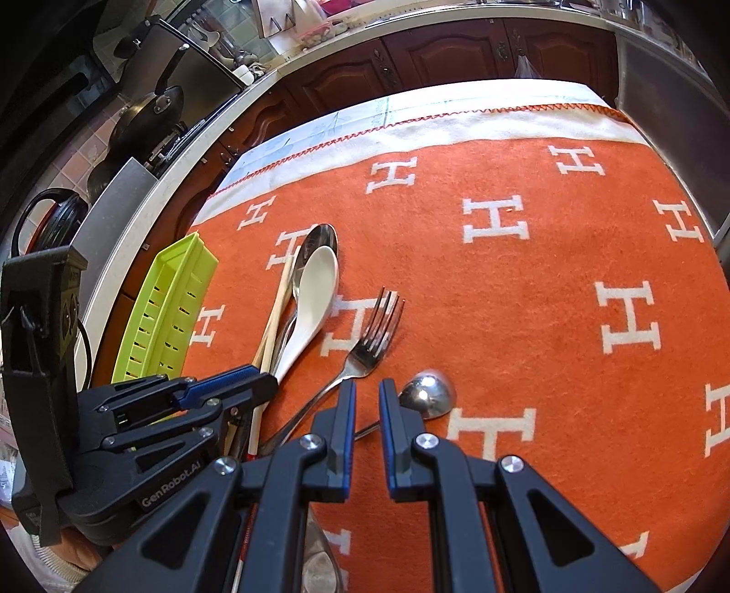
Need the farther of the point at (x=242, y=403) and the point at (x=337, y=118) from the camera. Reply in plain English. The farther one is the point at (x=337, y=118).
The point at (x=229, y=114) — depth? Reply in plain English. Roughly 491 mm from the viewpoint.
Distance, the point at (x=242, y=403) to the point at (x=418, y=392)? Reply in plain English. Somewhere around 97 mm.
Range to the point at (x=418, y=392)? Reply in plain English. 140 mm, roughly.
Give me the depth of the point at (x=241, y=277). Reply in plain English. 259 mm.
How far is the point at (x=404, y=355) from me, looking through this camera? Reply in plain English. The depth is 158 mm.
